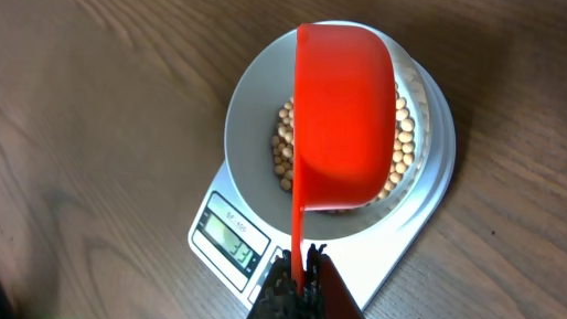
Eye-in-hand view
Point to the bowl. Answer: (255, 126)
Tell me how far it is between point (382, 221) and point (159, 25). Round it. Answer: 32 cm.
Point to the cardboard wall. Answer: Not visible.
